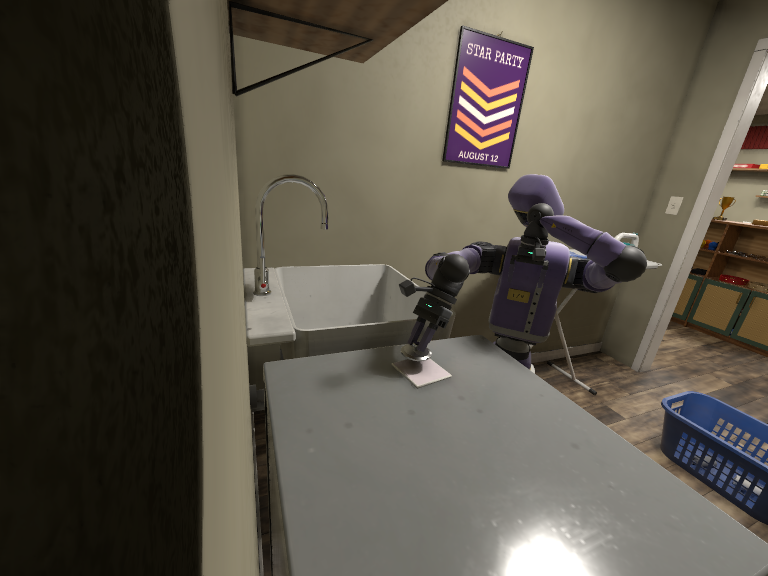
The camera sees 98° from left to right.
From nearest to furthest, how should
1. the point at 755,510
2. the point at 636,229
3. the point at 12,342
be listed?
the point at 12,342, the point at 755,510, the point at 636,229

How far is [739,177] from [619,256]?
6411mm

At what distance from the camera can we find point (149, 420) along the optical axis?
17.01 inches

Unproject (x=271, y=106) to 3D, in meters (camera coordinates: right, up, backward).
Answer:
(-0.441, 0.711, -1.303)

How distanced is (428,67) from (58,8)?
4.944 feet

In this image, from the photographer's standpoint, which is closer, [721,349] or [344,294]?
[344,294]

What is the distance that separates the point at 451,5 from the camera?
142.7 centimetres

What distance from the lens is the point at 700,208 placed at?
2099 millimetres

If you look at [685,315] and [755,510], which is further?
[685,315]

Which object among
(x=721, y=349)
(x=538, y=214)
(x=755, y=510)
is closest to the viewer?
(x=538, y=214)

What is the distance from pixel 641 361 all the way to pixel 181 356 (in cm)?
295.2

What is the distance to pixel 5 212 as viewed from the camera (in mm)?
188

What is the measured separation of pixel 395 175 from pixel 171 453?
1.383 metres

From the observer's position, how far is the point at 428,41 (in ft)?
4.729

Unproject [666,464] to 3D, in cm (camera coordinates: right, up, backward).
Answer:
(140.6, -87.8, -165.5)

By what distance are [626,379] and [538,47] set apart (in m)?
2.206

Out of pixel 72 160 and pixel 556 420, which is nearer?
pixel 72 160

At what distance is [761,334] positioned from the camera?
115.06 inches

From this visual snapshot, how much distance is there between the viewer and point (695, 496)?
0.480m

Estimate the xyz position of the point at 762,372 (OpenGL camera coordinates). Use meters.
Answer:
(3.022, -0.675, -2.656)

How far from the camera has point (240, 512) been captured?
50 millimetres

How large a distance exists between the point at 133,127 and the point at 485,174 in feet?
5.413

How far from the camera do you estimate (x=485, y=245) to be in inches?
42.13
